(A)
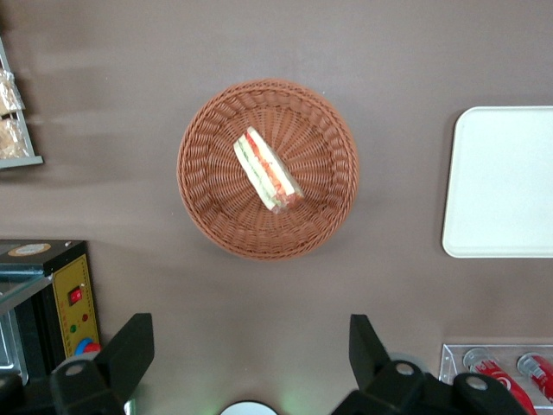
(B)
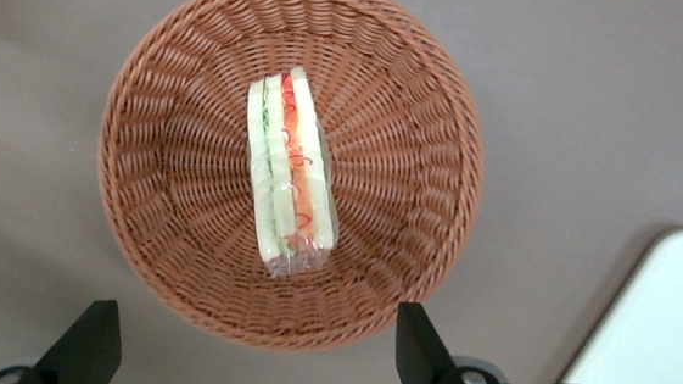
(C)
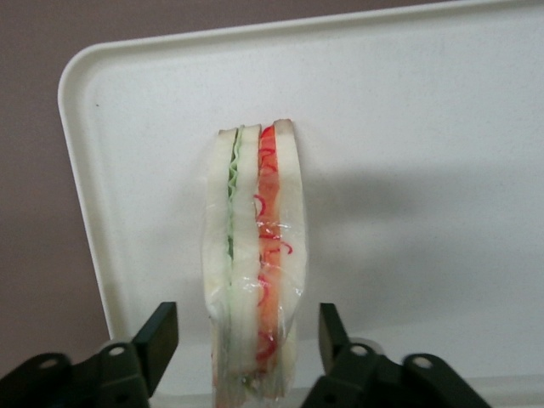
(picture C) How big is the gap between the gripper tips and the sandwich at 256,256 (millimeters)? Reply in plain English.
34 mm from the fingertips.
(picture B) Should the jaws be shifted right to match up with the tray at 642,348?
yes
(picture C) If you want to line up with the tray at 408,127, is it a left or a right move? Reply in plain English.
Right!
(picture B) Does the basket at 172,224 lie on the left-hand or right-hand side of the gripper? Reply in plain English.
That's left.
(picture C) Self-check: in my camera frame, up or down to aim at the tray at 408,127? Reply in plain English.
That's a move up.
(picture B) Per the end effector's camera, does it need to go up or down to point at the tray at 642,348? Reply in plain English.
Head down to aim at the tray at 642,348.
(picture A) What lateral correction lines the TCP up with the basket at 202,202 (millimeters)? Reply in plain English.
Estimate: 117 mm to the left.
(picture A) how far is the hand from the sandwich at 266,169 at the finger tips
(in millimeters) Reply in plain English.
Approximately 350 mm.
